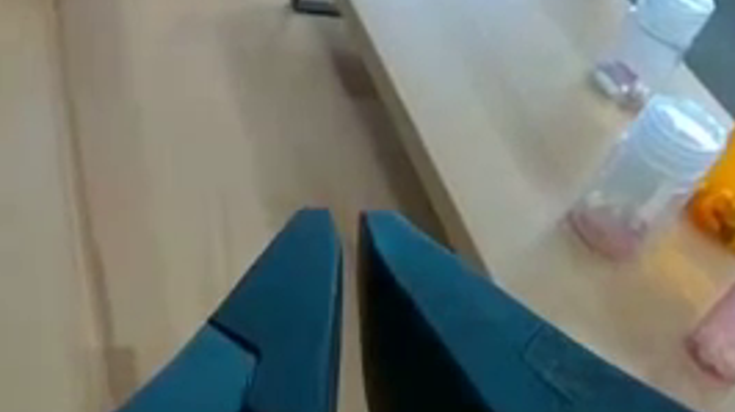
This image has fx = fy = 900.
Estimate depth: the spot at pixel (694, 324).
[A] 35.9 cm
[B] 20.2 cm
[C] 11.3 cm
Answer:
[A] 35.9 cm
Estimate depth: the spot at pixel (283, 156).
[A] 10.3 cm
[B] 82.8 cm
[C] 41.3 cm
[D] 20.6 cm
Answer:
[C] 41.3 cm
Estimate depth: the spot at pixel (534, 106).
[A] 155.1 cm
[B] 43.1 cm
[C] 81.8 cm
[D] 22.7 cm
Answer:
[B] 43.1 cm
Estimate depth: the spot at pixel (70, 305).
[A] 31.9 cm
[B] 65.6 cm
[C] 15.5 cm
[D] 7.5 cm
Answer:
[A] 31.9 cm
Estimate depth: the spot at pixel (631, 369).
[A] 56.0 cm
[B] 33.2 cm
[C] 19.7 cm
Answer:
[B] 33.2 cm
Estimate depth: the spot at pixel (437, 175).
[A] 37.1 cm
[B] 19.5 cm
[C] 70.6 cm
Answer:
[A] 37.1 cm
